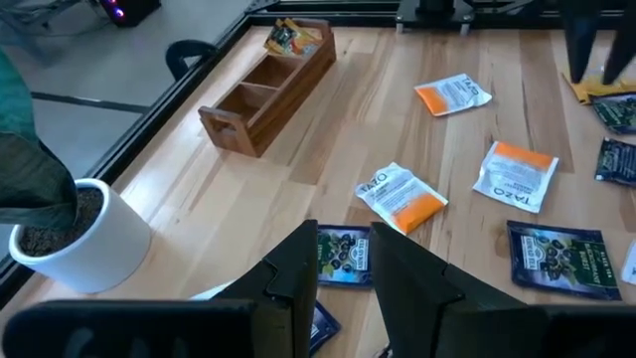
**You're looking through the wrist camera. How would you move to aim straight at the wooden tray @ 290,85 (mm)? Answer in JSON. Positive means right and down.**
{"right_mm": -52, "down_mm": -29}

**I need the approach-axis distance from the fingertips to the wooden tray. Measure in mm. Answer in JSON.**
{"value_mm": 364}

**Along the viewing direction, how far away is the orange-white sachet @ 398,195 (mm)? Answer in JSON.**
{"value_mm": 348}

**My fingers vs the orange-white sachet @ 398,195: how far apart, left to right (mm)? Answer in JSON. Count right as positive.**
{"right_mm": 74}

